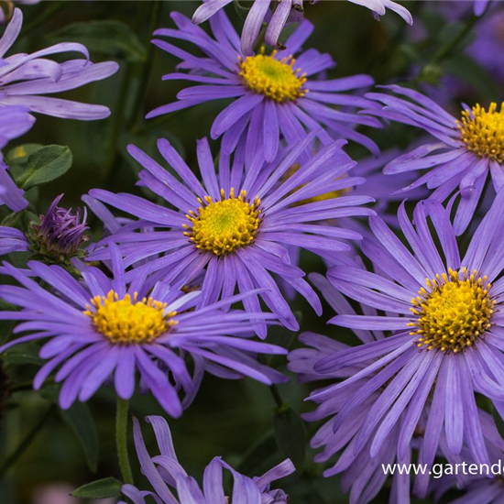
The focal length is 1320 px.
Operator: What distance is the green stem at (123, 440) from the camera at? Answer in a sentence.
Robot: It's about 190 mm away.
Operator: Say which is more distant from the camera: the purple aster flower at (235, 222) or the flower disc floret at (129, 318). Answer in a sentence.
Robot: The purple aster flower is the more distant one.
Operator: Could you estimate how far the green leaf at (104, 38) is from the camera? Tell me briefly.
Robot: About 252 mm from the camera.
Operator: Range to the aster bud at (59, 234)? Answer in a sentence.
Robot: The aster bud at (59, 234) sits about 202 mm away.
